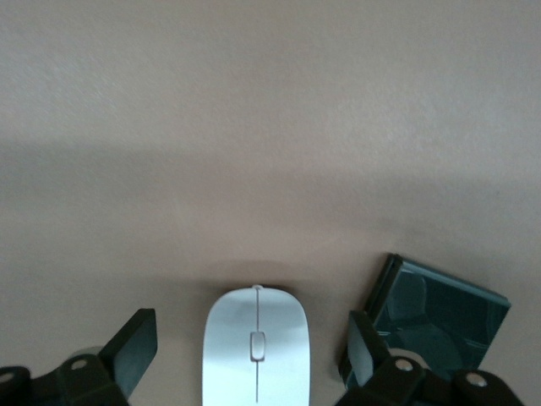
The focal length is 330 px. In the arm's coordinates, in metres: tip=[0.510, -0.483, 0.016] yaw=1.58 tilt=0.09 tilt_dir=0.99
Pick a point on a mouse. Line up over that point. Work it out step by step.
Mouse: at (255, 347)
Going straight down, the gripper lands at: (252, 326)
Gap right in the image: about 0.001 m
Gap up in the image: about -0.010 m
Image right, in the arm's axes = (cos(yaw), sin(yaw)) = (cos(1.58), sin(1.58)) = (-0.009, 1.000)
Image up, in the arm's axes = (-sin(yaw), cos(yaw)) = (-1.000, -0.009)
Move = gap right * image right + gap up * image up = 0.001 * (-0.009, 1.000) + (-0.010) * (-1.000, -0.009) = (0.010, 0.001) m
New position = tip + move = (0.510, -0.483) + (0.010, 0.001) = (0.520, -0.482) m
Length of the move = sqrt(0.010^2 + 0.001^2) = 0.010 m
Lined up to begin with (within 0.02 m)? 0.010 < 0.02, so yes
